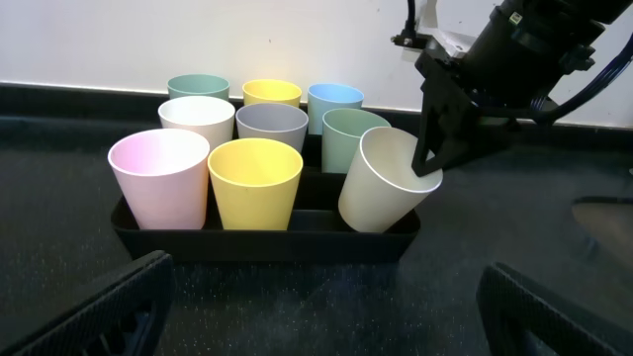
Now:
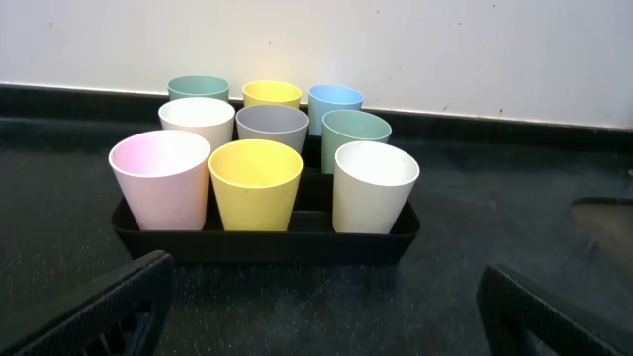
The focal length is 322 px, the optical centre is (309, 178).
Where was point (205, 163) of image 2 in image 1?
[204, 162]
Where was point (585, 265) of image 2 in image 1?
[585, 264]
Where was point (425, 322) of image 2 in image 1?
[426, 322]
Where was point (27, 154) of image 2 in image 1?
[26, 153]
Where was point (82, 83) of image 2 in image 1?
[81, 82]
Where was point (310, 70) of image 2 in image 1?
[310, 69]
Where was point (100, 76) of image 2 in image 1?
[99, 75]
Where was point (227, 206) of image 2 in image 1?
[228, 205]
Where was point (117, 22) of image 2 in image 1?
[116, 20]
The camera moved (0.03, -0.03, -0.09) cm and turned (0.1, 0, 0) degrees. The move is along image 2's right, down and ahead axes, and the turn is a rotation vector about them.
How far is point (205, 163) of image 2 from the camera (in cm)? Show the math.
Same point in image 1: (204, 162)
Lens distortion: small
Without the rotation = (204, 162) rotated by (-0.1, 0, 0) degrees = (204, 163)
Parallax in x = 204 - 205 = -1 px, too small to triangulate
Depth ≈ 27.2 cm
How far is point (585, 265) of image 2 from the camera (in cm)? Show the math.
Same point in image 1: (585, 264)
Lens distortion: small
Without the rotation = (585, 264) rotated by (-0.1, 0, 0) degrees = (585, 265)
Parallax in x = 585 - 585 = 0 px, too small to triangulate
Depth ≈ 32.8 cm
